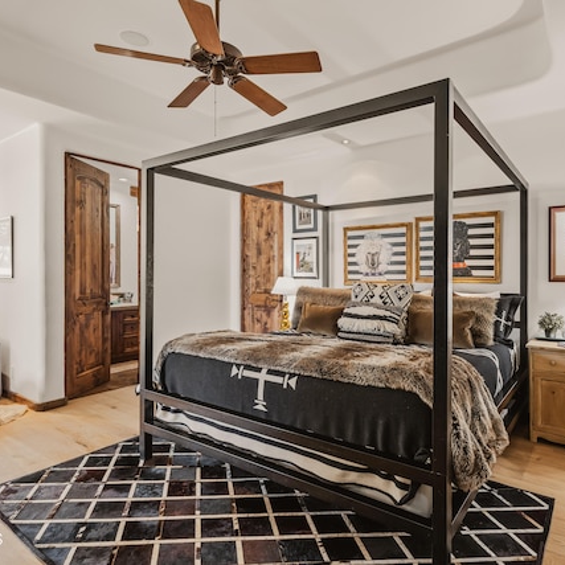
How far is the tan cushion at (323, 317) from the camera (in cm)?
359.0
